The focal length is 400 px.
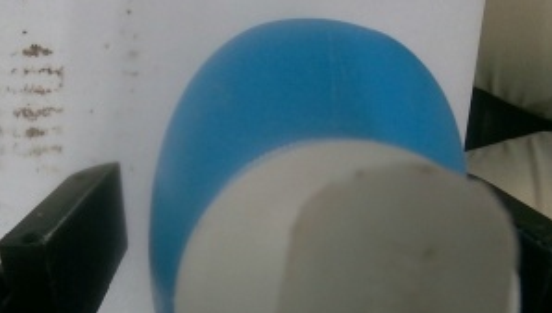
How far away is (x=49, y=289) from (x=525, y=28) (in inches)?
15.84

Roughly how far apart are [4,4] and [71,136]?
0.079m

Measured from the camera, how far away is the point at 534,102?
1.358ft

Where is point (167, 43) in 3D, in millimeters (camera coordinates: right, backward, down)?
(-59, -214, -61)

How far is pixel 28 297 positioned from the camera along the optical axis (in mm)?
67

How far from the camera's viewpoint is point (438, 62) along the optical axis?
0.738ft

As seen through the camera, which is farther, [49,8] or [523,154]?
[523,154]

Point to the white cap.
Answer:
[356, 267]

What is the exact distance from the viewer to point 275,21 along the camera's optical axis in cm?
21.6

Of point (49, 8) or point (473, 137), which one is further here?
point (473, 137)

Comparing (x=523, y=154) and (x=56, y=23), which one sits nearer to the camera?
(x=56, y=23)

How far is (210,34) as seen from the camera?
21.6cm

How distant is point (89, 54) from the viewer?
21.2cm

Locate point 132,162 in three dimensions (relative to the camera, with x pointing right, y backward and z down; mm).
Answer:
(-81, -219, 3)

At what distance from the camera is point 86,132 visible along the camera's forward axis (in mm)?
216

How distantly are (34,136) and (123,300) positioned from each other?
0.109 meters

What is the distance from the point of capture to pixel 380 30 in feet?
0.727
